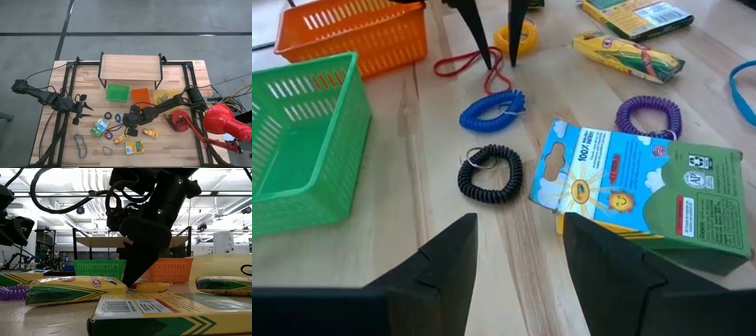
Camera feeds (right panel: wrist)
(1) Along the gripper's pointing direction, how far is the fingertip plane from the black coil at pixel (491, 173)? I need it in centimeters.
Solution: 12.0 centimeters
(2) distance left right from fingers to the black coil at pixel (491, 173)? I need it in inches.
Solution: 0.5 inches left
